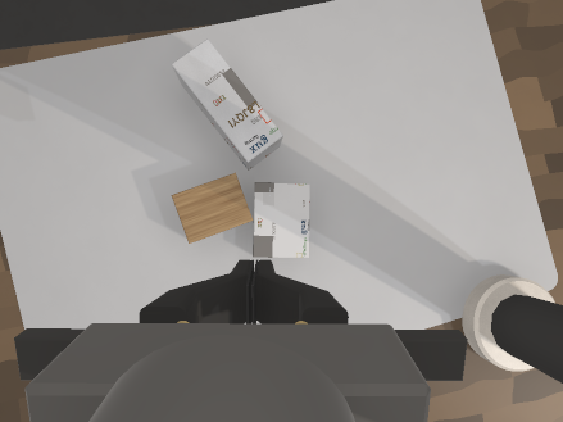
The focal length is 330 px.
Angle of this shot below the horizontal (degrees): 85 deg
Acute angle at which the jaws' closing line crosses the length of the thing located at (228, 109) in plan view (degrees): 51 deg
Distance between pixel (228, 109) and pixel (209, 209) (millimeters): 88 mm
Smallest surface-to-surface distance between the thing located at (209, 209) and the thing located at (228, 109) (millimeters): 12 mm
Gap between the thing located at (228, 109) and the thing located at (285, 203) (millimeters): 14 mm
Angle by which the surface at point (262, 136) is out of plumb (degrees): 90 deg
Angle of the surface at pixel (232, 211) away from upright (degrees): 90 deg
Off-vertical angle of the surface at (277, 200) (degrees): 90 deg
